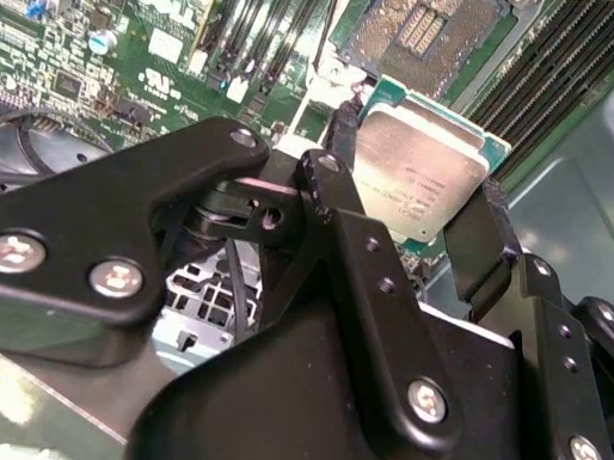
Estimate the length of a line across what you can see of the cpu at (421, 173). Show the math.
Real span ≈ 4.1 cm
Opposite edges: (357, 136), (466, 200)
Apparent span = √((466 − 357)² + (200 − 136)²) = 126 px
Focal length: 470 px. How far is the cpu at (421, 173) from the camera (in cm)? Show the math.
Depth = focal length × real span ÷ apparent span = 470 × 4.1 ÷ 126 = 15.3 cm
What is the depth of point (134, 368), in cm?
6.2
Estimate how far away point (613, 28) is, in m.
0.20
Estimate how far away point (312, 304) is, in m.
0.08
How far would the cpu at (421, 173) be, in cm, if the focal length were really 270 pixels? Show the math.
Depth = focal length × real span ÷ apparent span = 270 × 4.1 ÷ 126 = 8.8 cm
